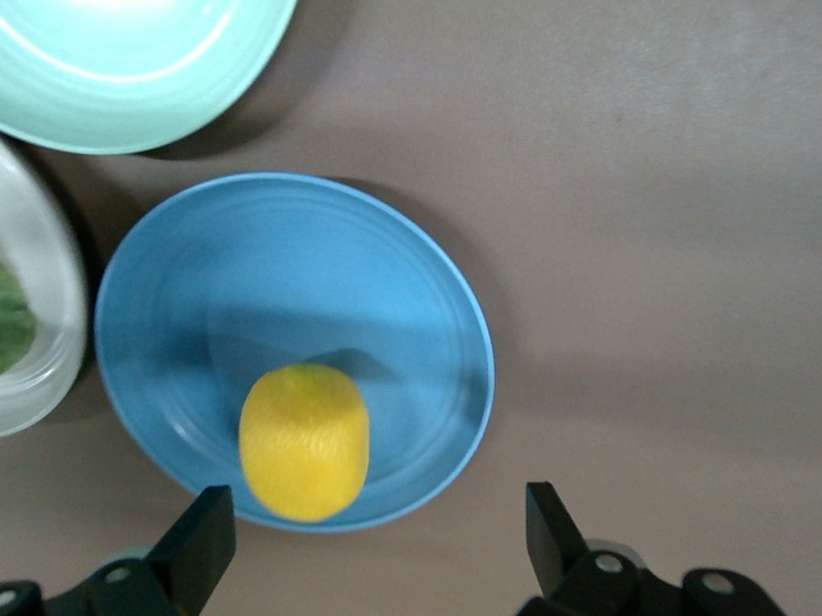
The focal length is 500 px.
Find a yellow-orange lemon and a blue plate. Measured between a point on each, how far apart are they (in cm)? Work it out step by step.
Yellow-orange lemon: at (305, 440), depth ≈ 21.4 cm
Blue plate: at (294, 289), depth ≈ 24.5 cm
Difference across the image ≈ 6.8 cm
Depth difference = 24.5 - 21.4 = 3.1 cm
Total distance = √(difference across the image² + depth difference²) = √(6.8² + 3.1²) = 7.5 cm
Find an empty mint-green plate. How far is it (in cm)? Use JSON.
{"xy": [129, 66], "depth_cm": 20.3}
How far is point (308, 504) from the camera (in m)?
0.225
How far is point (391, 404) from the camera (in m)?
0.263
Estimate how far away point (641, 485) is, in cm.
27.6
